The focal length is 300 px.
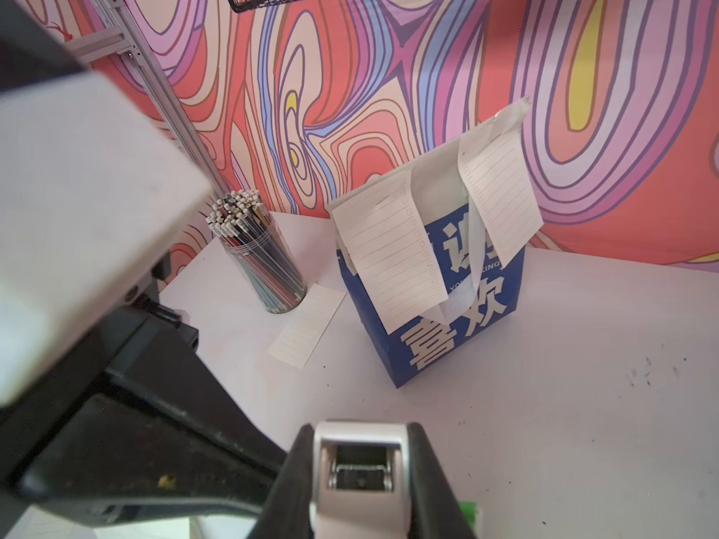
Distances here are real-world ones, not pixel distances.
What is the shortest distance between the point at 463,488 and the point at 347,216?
290 mm

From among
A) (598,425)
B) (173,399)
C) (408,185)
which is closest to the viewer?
(173,399)

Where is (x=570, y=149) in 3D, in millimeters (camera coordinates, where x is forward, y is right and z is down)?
(407, 290, -153)

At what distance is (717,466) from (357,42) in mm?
614

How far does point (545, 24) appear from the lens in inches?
13.43

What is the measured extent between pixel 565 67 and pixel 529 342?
1.051 feet

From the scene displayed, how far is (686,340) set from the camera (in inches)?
14.03

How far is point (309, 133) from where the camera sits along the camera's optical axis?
0.575m

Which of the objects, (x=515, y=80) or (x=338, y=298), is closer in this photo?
(x=515, y=80)

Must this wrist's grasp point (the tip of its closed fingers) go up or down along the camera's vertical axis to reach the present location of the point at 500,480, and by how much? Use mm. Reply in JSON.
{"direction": "down", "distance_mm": 154}

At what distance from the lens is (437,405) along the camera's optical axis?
373mm

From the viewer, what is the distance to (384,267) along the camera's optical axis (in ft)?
0.913

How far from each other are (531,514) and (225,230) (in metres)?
0.452

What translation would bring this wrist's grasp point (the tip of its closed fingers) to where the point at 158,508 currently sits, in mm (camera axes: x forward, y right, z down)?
(15, -75, 30)

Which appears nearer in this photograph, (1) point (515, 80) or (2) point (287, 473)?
(2) point (287, 473)

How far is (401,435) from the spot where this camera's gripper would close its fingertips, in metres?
0.011

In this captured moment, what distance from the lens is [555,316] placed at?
415 mm

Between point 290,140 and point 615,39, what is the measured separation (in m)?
0.503

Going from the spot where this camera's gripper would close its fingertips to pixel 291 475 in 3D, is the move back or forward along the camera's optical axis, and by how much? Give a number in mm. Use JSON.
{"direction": "back", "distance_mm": 22}

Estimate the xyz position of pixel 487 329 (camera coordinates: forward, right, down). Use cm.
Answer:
(42.5, 18.2, 7.9)

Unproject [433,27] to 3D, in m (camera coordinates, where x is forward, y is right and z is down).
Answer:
(0.389, 0.096, -0.293)

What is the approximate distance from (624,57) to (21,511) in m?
0.535

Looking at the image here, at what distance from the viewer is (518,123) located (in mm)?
271

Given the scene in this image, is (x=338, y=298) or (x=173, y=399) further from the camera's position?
(x=338, y=298)

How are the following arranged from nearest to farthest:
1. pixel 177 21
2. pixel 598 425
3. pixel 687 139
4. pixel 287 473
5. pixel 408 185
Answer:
pixel 287 473
pixel 408 185
pixel 598 425
pixel 687 139
pixel 177 21

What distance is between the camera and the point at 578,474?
0.983ft

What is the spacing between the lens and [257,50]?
1.665ft
